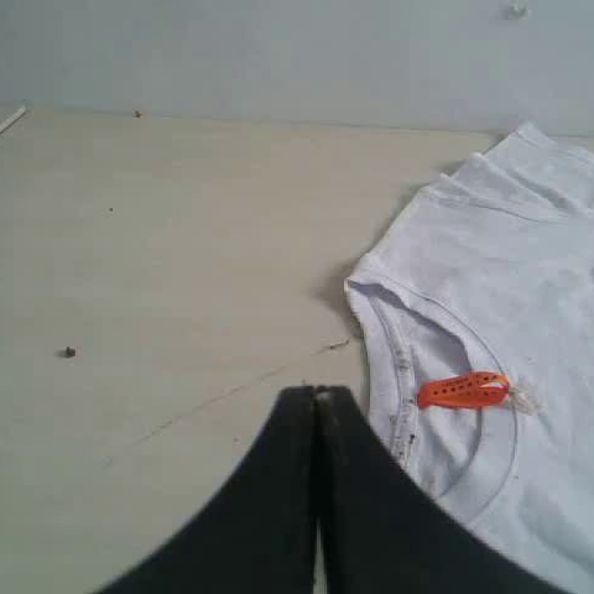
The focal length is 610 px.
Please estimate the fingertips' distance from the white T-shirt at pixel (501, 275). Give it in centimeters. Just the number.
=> 35.8
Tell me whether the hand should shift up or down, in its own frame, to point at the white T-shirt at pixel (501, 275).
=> down
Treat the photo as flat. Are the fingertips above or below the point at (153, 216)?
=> below
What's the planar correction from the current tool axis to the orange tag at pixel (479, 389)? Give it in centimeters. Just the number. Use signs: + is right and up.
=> 9.3, -10.9
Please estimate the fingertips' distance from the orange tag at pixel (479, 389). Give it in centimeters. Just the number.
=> 24.0
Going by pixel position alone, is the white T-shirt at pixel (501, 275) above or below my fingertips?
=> above
